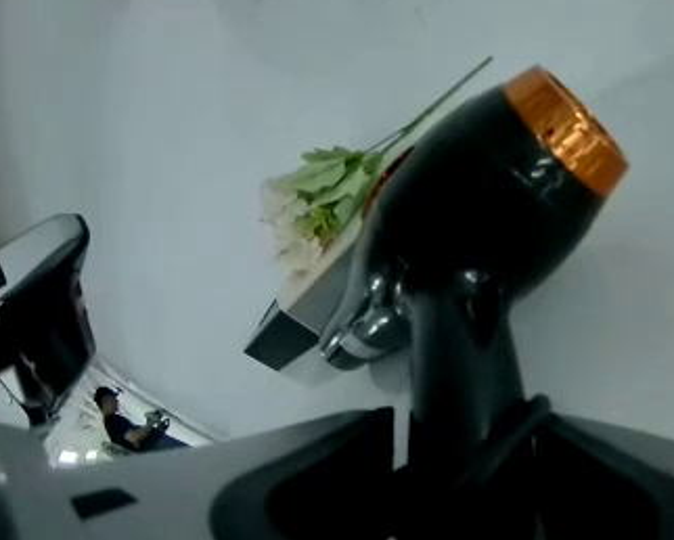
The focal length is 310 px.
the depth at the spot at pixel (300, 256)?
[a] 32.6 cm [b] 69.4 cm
a
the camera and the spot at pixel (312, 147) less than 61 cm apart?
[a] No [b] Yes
b
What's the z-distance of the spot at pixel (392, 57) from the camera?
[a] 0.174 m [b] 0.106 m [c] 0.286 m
c
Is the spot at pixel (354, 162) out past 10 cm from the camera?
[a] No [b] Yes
b
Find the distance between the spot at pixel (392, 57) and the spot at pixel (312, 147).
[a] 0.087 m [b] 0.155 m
b
